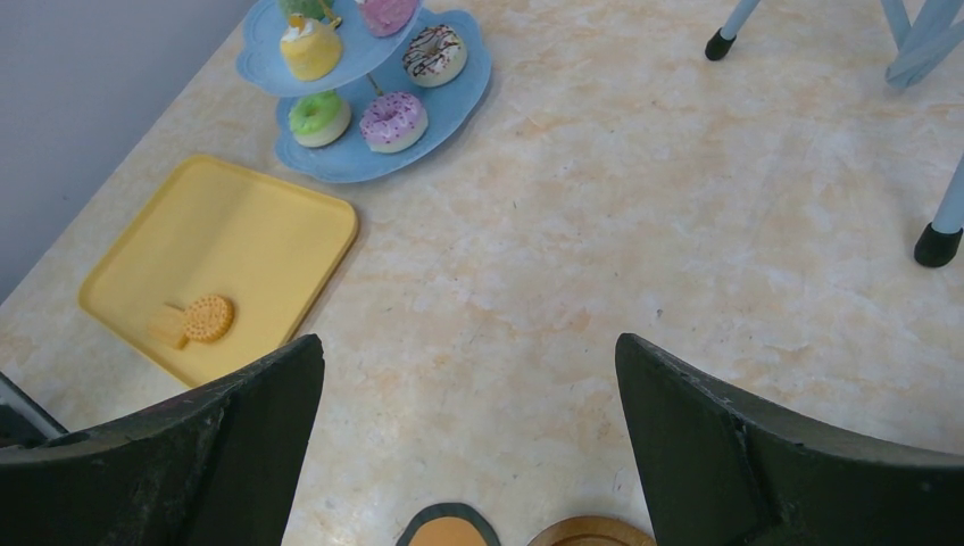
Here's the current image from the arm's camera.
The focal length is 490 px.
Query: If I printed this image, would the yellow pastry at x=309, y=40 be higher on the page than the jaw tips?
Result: Yes.
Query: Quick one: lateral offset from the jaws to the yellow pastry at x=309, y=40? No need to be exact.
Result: Best guess: 147 millimetres left.
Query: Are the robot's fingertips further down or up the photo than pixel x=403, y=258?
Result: In the photo, the robot's fingertips appear further down.
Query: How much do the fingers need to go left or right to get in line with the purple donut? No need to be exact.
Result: 84 millimetres left, approximately.
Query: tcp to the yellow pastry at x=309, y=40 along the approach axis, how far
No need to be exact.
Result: 357 millimetres ahead.
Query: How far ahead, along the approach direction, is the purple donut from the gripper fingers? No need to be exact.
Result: That'd be 359 millimetres.
